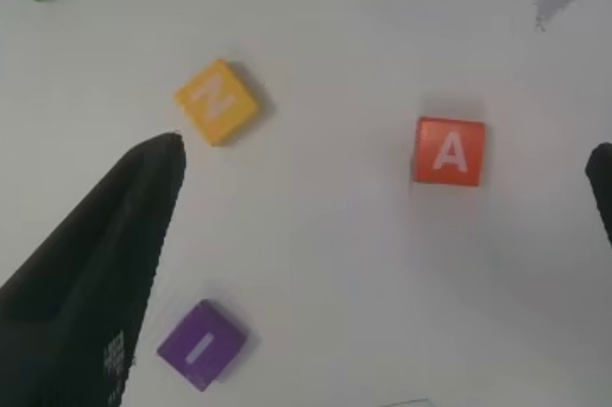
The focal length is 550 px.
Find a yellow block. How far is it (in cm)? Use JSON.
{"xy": [220, 107], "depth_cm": 25.2}
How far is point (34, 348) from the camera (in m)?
0.072
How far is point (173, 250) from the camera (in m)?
0.271
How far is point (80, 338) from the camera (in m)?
0.078
